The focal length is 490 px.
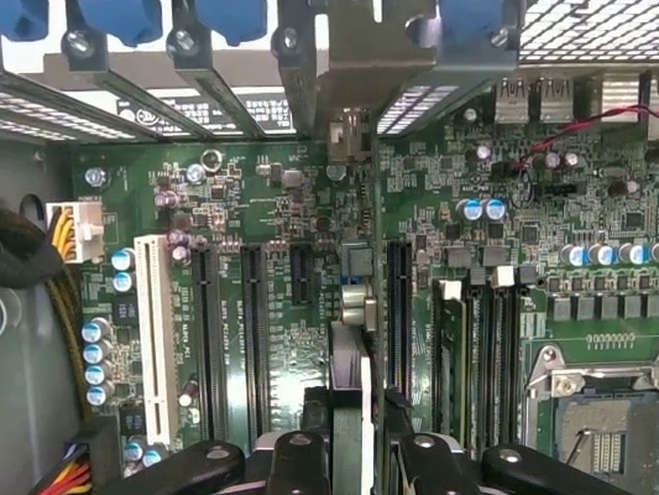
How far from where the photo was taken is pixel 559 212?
0.685ft

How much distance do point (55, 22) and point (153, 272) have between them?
0.382ft

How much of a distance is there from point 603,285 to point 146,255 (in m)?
0.194

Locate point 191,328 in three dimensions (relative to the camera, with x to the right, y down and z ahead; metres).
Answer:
(-0.059, 0.035, 0.208)

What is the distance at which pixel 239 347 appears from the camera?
210 mm

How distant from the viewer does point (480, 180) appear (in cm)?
20.7

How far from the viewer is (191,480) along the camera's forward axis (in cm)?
8.8

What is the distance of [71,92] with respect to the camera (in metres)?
0.115

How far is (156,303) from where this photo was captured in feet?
0.646

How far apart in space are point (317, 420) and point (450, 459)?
39mm

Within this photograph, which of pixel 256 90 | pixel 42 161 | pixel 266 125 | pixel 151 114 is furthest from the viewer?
pixel 42 161

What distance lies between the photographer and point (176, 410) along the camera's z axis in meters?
0.206

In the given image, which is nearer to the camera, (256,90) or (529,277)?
(256,90)

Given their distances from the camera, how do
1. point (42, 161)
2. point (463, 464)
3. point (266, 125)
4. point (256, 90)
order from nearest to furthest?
point (463, 464)
point (256, 90)
point (266, 125)
point (42, 161)

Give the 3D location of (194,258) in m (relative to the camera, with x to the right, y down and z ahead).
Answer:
(-0.056, 0.004, 0.202)

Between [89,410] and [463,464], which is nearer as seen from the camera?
[463,464]

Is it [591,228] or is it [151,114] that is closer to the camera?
[151,114]

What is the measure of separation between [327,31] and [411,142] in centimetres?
11.5

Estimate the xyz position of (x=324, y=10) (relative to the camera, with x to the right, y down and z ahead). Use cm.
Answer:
(-0.1, -4.5, 9.3)

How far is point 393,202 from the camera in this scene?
0.207 metres

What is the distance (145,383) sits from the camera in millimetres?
199

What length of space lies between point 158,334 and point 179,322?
0.037 ft

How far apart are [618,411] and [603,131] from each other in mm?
123
